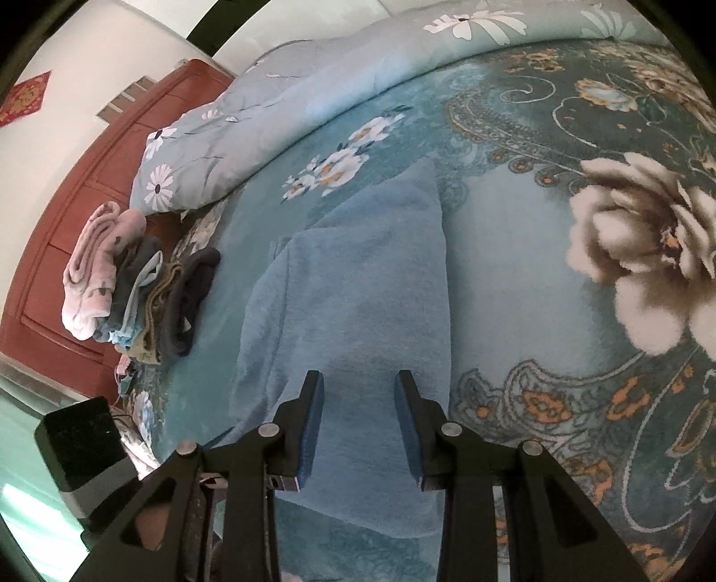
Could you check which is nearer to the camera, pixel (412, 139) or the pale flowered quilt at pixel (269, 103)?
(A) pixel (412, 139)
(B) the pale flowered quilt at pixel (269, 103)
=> (A) pixel (412, 139)
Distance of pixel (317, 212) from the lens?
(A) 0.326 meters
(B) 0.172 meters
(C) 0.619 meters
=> (A) 0.326 meters
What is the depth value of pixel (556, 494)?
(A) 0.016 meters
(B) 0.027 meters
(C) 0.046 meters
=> (C) 0.046 meters
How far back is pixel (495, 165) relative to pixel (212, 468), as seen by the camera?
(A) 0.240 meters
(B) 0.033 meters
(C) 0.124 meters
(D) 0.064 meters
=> (C) 0.124 meters
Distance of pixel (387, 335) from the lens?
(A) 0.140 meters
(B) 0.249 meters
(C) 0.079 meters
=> (A) 0.140 meters
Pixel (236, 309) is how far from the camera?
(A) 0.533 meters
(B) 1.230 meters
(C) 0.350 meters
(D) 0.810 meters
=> (C) 0.350 meters
